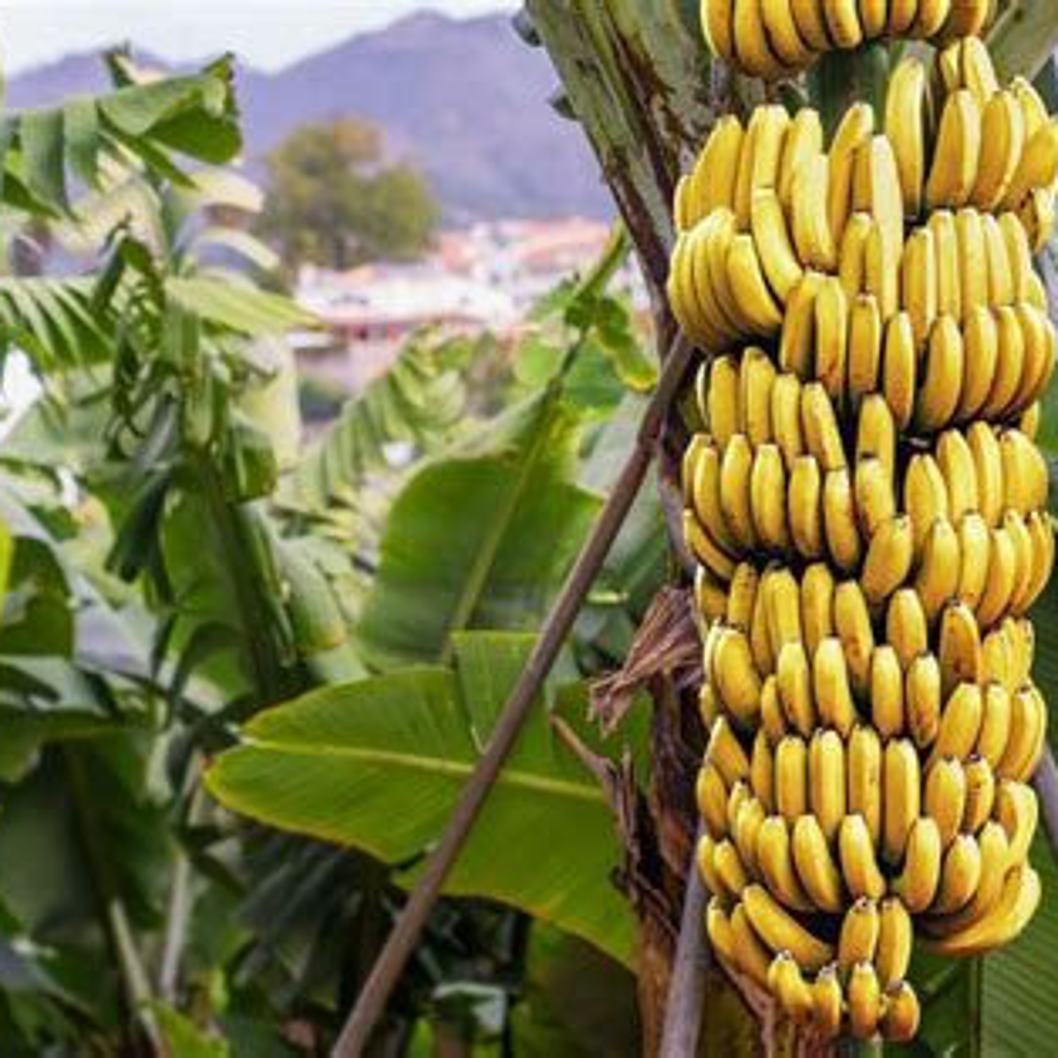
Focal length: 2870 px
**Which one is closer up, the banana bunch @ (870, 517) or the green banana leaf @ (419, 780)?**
banana bunch

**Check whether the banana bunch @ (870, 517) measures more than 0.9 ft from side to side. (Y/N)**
Y

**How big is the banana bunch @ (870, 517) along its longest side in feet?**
3.4

